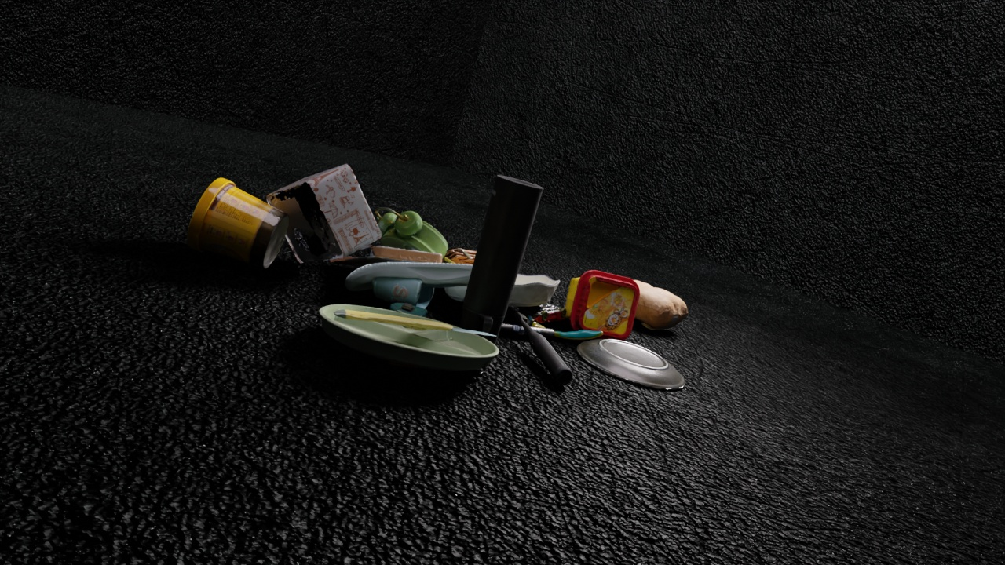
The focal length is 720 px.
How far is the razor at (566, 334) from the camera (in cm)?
119.3
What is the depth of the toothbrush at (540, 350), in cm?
105.7
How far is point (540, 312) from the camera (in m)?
1.240
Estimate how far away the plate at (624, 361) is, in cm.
114.8
